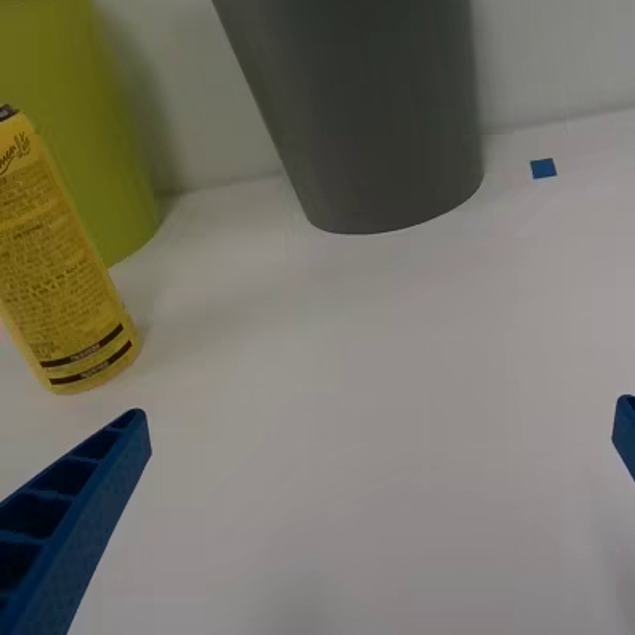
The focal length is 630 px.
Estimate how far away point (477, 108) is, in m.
0.498
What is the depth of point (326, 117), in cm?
44.1
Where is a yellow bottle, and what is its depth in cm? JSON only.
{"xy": [58, 270], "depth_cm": 34.9}
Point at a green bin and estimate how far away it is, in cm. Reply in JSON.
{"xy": [64, 116], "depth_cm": 48.4}
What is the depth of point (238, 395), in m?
0.346
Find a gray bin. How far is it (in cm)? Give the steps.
Pixel: (363, 69)
Edges: (253, 96), (472, 17)
Size in pixels = sqrt((472 - 253)^2 + (96 - 17)^2) = 233 px
Actual size: about 17.1 cm
Depth = focal length * actual size / size in pixels = 630 * 17.1 / 233 = 46.2 cm
